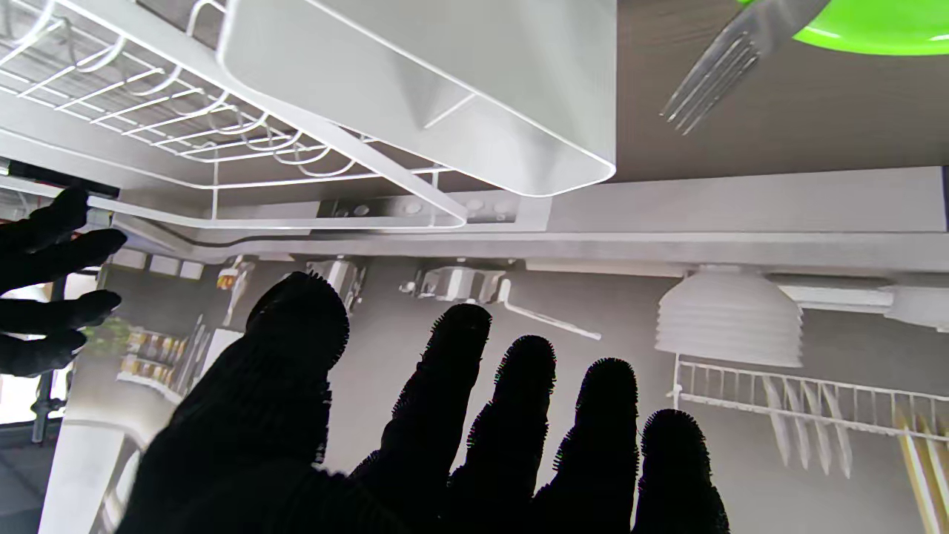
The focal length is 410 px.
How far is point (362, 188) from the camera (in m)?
0.597
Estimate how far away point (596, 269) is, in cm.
42.1
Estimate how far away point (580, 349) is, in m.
0.405
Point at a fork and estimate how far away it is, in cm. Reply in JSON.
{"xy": [723, 67], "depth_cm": 14.4}
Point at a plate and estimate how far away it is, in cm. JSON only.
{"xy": [883, 30], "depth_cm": 13.7}
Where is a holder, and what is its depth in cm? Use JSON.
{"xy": [444, 96], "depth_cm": 17.6}
